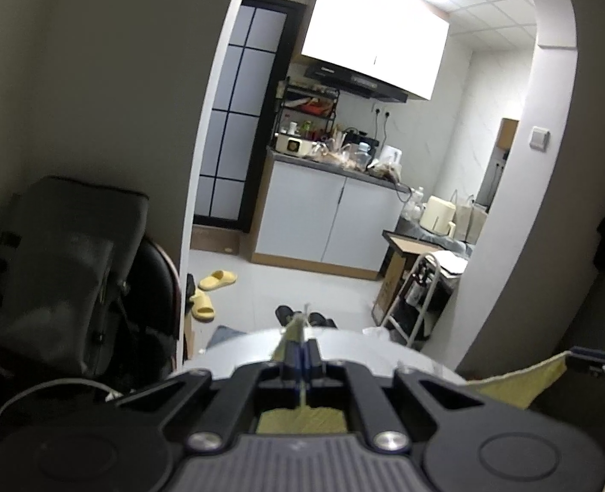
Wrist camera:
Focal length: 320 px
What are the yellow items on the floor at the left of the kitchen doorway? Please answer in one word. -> Slippers
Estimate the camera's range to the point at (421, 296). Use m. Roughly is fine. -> About 1.4 m
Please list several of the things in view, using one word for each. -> Table, cloth, backpack, door, cabinets, counter
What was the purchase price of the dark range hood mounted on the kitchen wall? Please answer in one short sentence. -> The purchase price of the range hood cannot be determined from the photo.
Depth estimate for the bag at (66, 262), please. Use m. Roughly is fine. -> About 0.5 m
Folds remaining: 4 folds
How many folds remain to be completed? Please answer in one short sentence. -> There are 4 folds remaining.
